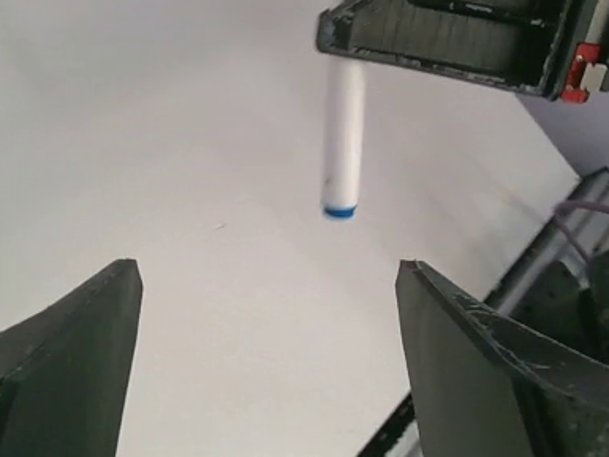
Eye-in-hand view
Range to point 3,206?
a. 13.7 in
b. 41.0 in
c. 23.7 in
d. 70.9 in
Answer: a
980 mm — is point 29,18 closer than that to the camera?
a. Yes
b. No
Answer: a
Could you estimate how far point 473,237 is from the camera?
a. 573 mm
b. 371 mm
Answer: a
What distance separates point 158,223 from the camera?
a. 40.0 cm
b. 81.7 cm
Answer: a
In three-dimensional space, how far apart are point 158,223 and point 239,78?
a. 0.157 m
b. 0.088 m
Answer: a
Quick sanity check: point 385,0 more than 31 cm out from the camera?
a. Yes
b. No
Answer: b
